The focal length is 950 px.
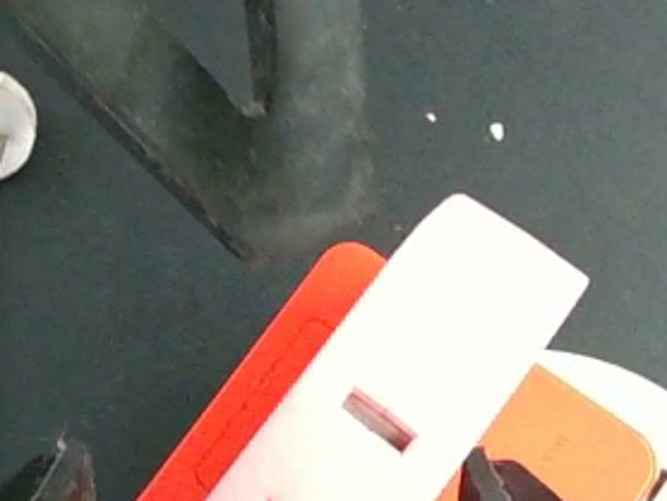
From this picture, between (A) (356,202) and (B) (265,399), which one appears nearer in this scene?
(A) (356,202)

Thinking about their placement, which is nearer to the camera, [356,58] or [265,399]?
[356,58]

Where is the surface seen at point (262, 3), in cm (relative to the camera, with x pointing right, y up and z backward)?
(-0.7, 2.6, -9.7)

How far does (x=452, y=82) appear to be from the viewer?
0.25m

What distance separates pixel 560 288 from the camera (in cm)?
11.0

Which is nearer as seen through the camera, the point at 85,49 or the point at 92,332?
the point at 85,49

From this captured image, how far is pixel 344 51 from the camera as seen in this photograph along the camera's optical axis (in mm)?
98

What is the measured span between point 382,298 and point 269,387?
0.134 feet

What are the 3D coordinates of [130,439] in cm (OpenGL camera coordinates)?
(-5.1, -4.7, -23.5)

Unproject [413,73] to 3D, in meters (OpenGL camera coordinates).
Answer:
(0.021, 0.048, -0.253)

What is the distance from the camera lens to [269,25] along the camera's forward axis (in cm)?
9.6

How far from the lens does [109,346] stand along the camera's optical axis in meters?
0.24

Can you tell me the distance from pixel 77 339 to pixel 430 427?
0.16 metres

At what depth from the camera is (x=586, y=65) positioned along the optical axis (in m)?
0.25

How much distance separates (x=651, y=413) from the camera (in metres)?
0.20

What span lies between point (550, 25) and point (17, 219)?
153mm

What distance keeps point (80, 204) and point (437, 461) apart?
0.17m

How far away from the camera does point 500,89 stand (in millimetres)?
249

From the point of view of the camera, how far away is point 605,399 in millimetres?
198

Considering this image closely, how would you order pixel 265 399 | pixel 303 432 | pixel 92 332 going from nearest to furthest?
pixel 303 432, pixel 265 399, pixel 92 332

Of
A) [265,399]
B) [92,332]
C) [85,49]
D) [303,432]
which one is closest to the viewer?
[85,49]

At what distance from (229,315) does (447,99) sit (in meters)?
0.08

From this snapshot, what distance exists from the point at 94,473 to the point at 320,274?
0.368 feet
